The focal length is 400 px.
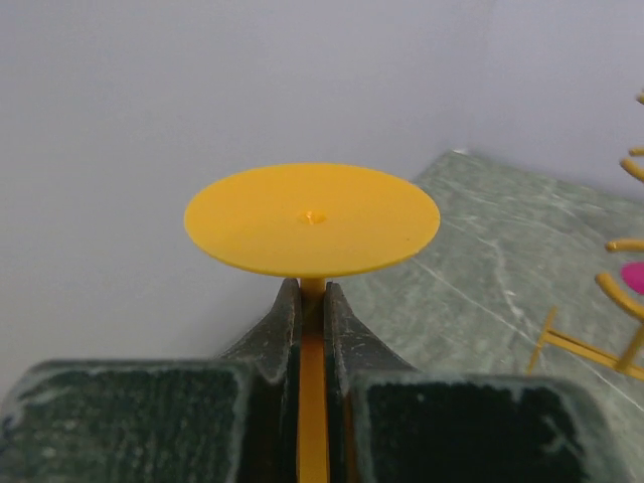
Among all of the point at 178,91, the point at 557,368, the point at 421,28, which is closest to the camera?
the point at 178,91

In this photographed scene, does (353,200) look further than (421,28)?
No

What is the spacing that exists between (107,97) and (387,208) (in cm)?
25.5

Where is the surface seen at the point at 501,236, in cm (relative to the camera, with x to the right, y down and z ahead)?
(28.9, -1.2, 62.8)

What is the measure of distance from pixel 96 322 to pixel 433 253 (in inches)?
18.09

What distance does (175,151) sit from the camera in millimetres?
340

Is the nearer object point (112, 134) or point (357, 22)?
point (112, 134)

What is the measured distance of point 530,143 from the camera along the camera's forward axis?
0.783 m

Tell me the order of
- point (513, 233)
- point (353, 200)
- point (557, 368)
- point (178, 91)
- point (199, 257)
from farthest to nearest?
point (513, 233) > point (557, 368) > point (199, 257) > point (178, 91) > point (353, 200)

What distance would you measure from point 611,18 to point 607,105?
5.27 inches

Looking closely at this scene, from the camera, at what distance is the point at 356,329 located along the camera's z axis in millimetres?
97

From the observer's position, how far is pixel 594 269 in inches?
22.09

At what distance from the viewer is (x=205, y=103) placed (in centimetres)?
34.4

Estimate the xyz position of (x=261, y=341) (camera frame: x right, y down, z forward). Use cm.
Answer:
(-1.3, 2.1, 8.6)

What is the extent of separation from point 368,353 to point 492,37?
82.6cm

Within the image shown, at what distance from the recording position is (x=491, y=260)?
589mm

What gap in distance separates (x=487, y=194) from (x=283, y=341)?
71.7 cm

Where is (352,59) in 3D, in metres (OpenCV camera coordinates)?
(0.039, -0.225, 0.479)

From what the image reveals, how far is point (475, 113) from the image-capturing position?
0.824 m

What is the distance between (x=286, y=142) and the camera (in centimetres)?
44.6

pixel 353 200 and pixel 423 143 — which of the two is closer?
pixel 353 200

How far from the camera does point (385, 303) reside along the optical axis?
0.538 metres

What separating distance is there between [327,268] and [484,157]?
87.5 centimetres
